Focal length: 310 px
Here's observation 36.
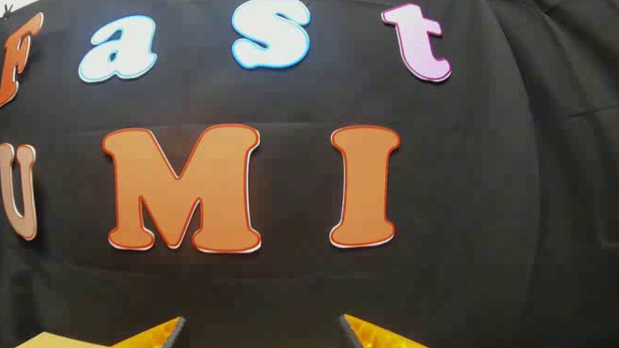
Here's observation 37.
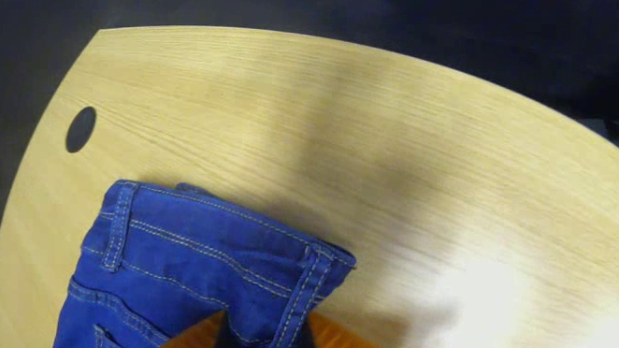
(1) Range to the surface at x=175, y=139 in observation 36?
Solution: About 22.0 inches.
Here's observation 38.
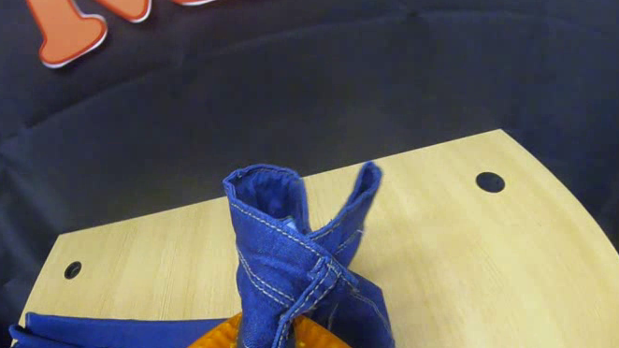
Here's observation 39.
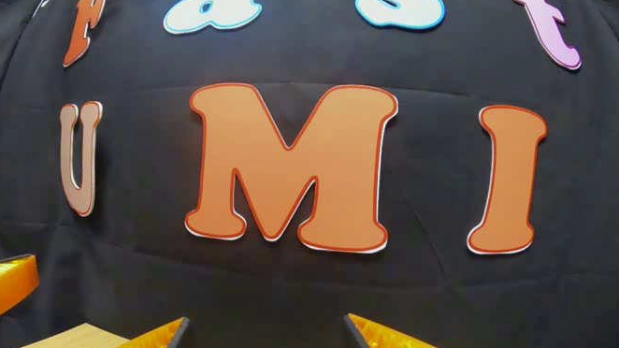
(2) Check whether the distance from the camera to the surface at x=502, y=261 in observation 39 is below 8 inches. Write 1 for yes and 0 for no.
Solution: 0
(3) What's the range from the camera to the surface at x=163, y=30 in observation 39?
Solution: Close to 19.7 inches.
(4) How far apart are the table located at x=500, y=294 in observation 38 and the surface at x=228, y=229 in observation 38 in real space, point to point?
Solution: It's about 16.8 inches.
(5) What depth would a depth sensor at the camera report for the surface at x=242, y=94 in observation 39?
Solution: The camera is 18.5 inches from the surface at x=242, y=94 in observation 39.
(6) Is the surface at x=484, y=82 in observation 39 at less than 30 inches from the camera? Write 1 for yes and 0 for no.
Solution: 1
